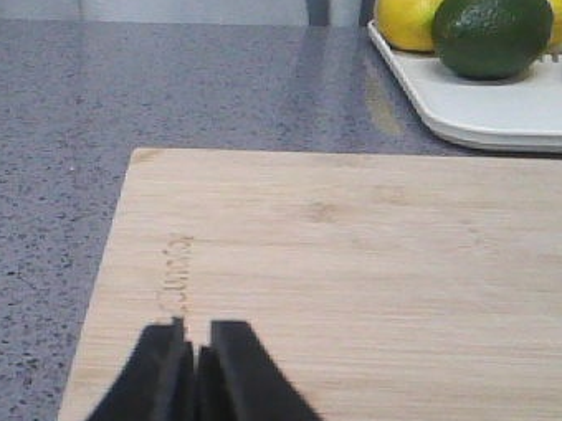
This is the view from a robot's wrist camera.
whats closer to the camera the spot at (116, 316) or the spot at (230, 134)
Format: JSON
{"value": "spot at (116, 316)"}

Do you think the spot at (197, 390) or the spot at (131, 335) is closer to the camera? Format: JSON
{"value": "spot at (197, 390)"}

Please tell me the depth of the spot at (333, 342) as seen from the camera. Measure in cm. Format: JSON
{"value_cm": 24.1}

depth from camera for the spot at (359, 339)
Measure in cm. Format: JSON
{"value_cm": 24.4}

